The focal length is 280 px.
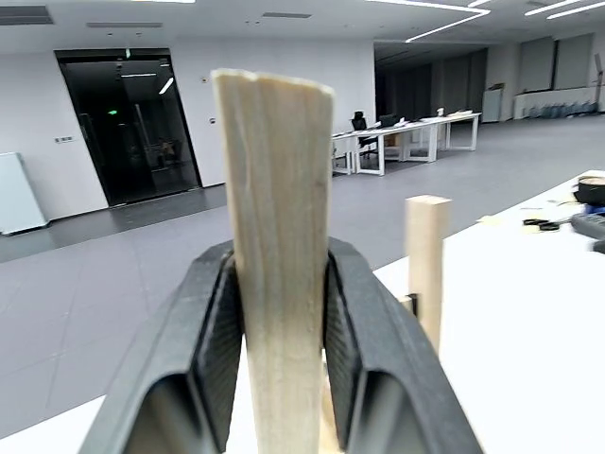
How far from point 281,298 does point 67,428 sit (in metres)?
0.35

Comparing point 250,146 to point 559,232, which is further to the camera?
point 559,232

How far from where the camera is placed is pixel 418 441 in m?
0.05

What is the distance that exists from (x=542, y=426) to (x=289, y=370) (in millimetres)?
280

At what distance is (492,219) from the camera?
0.62 meters

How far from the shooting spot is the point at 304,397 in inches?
3.54

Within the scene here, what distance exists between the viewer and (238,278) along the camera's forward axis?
0.08m

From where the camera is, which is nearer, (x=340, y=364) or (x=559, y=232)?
(x=340, y=364)

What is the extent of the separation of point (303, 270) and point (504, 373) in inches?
12.72

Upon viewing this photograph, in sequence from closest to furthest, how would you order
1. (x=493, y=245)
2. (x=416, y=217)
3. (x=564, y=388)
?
(x=416, y=217)
(x=564, y=388)
(x=493, y=245)

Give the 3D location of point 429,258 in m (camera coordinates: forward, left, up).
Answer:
(0.190, -0.087, -0.014)

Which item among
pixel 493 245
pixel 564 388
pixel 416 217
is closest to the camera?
pixel 416 217

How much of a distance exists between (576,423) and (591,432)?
11mm

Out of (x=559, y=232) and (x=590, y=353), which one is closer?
(x=590, y=353)

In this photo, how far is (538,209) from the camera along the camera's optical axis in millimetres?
637

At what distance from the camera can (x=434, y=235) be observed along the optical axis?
0.603ft

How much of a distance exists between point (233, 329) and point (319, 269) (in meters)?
0.03

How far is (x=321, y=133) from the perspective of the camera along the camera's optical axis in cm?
6.8

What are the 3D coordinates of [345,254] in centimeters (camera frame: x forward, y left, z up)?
(7.8, -1.3, -0.5)

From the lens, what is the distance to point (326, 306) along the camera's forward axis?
78 mm

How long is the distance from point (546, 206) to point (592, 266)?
28.8 centimetres

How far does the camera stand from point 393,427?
0.174 ft

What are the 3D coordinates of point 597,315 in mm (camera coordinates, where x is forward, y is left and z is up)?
(334, -354, -92)
